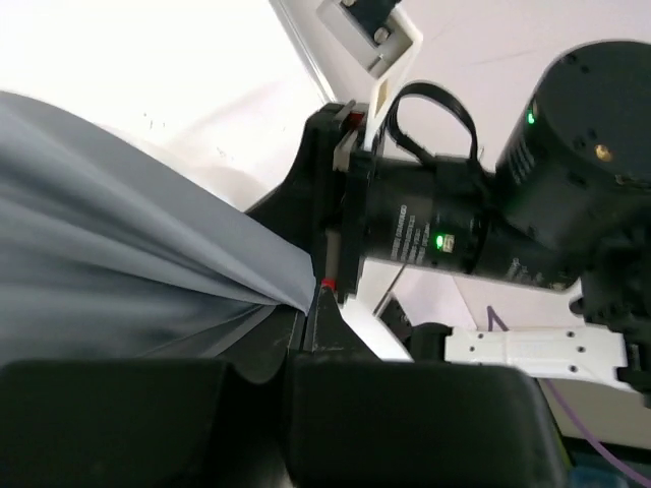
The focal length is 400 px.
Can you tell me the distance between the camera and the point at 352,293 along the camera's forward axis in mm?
211

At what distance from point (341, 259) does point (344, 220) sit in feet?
0.075

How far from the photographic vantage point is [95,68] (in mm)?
401

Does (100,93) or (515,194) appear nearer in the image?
(515,194)

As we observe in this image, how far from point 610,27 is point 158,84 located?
0.546 metres

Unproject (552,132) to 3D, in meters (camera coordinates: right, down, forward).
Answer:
(0.072, -0.037, 0.126)

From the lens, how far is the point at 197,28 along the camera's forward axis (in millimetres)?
500

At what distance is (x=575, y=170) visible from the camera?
12.7 centimetres

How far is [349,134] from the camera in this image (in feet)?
0.618

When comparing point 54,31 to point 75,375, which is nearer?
point 75,375

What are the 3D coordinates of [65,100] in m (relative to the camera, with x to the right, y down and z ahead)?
(-0.248, -0.141, 0.377)

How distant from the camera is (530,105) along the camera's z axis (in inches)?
5.28

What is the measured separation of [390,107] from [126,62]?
1.206ft

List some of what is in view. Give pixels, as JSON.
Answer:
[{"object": "grey cloth", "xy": [143, 273]}]

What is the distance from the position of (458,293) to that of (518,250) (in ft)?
2.335

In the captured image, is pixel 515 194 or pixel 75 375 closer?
pixel 75 375

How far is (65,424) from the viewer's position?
30 millimetres

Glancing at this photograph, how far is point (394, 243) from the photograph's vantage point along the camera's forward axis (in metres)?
0.201
